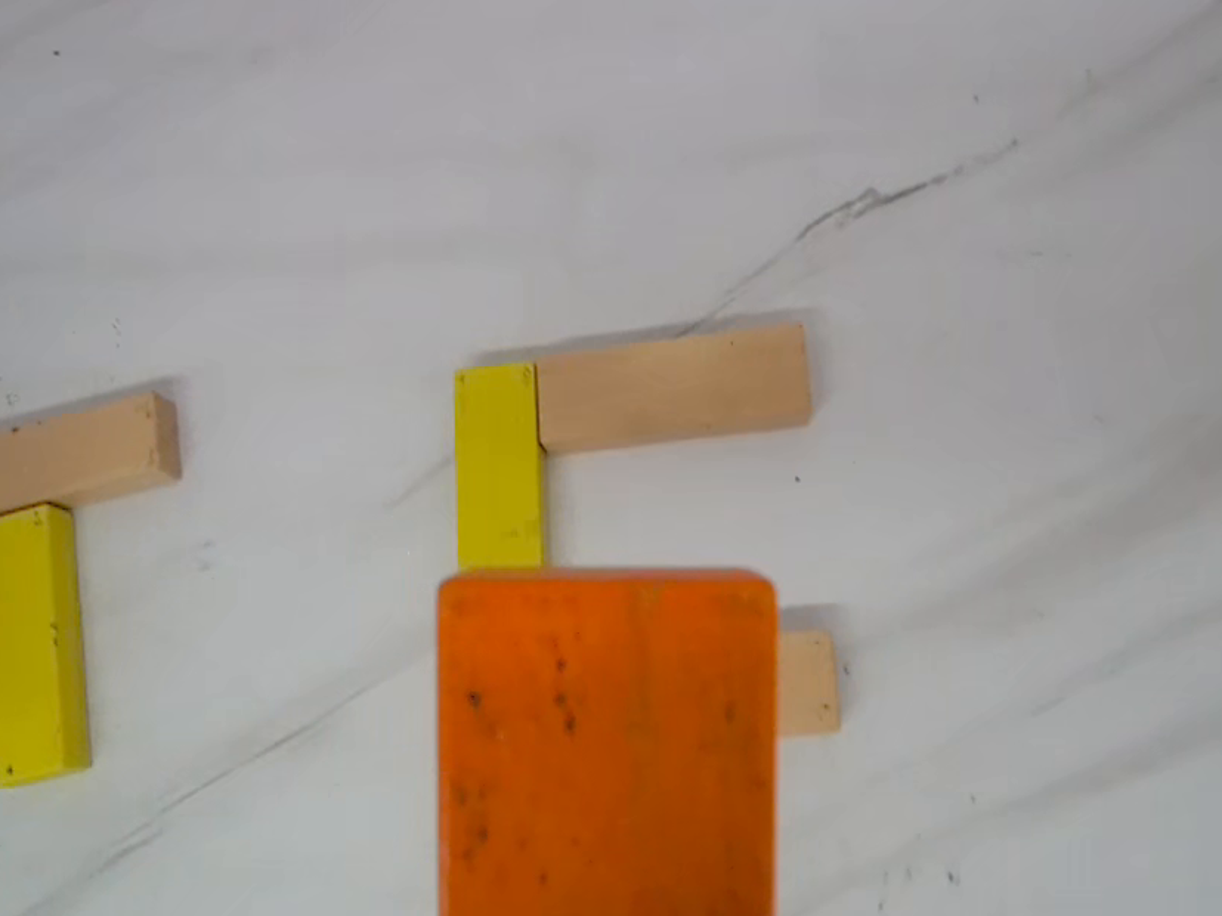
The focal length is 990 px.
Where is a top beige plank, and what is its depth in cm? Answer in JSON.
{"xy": [712, 384], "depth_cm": 32.4}
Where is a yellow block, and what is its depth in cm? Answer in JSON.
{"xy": [33, 661], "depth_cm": 34.2}
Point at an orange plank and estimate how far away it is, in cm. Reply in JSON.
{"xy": [605, 674], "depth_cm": 8.2}
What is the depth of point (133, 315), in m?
0.381
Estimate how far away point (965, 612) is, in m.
0.310
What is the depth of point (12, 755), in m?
0.336
